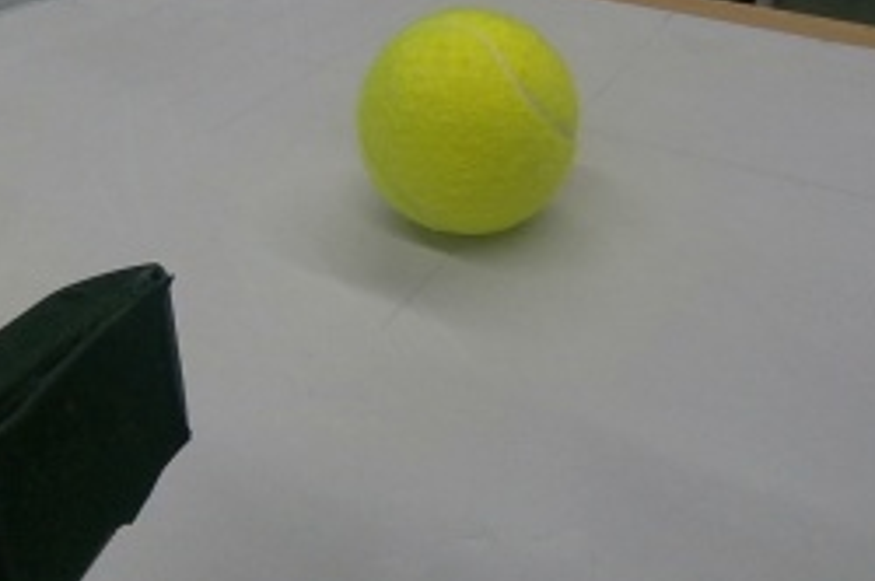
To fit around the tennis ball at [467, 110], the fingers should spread 61 millimeters.
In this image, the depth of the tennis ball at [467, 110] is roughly 199 millimeters.
